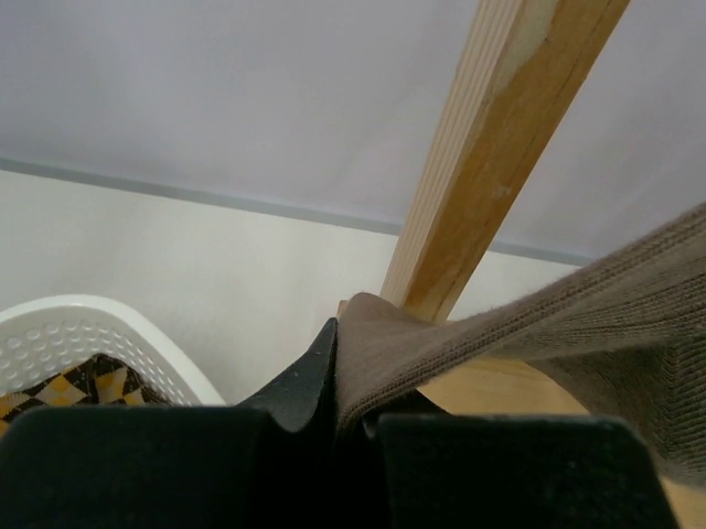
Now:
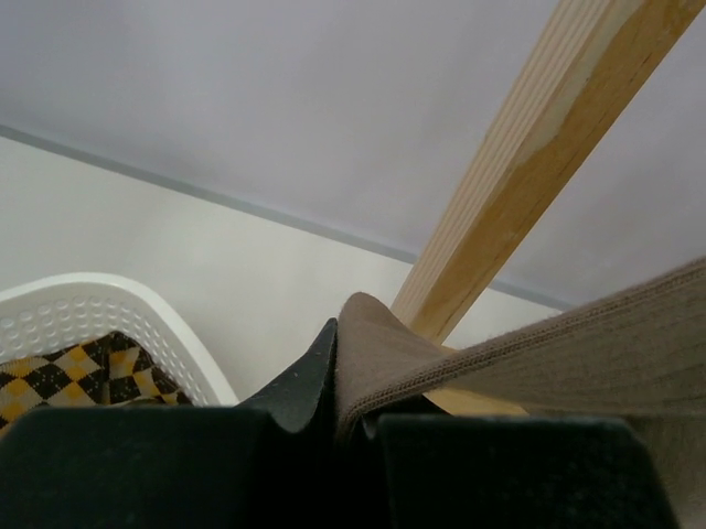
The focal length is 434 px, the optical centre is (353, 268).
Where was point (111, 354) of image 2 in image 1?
[97, 378]
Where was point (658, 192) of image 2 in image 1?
[666, 125]
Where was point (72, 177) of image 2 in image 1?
[40, 196]
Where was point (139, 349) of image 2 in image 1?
[126, 369]
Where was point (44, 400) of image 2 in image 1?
hidden
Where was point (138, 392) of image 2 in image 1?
hidden
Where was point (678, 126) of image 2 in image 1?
[684, 46]
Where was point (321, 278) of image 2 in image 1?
[315, 266]
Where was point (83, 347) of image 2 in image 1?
[65, 376]
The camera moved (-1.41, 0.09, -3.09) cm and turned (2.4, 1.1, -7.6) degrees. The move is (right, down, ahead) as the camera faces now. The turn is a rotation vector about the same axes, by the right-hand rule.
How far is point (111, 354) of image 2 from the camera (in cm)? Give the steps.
Match in image 1: (97, 378)
Lens distortion: small
Corrected for the turn = (97, 378) rotated by (-2.4, -1.1, 7.6) degrees = (69, 363)
Disparity in x = 69 − 111 = -42 px
Pixels from centre = 69 − 353 = -284 px
Depth = (focal length × move right − pixels from centre × move ahead) / disparity = (434 × (-1.41) − (-284) × (-3.09)) / (-42) = (-611.94 − 877.56) / (-42) = -1489.5 / (-42) = 35.5 cm
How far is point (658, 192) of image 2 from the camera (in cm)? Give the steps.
Match in image 1: (666, 125)
Lens distortion: small
Corrected for the turn = (666, 125) rotated by (-2.4, -1.1, 7.6) degrees = (665, 187)
Disparity in x = 665 − 658 = 7 px, too small to triangulate
Depth ≈ 45.9 cm
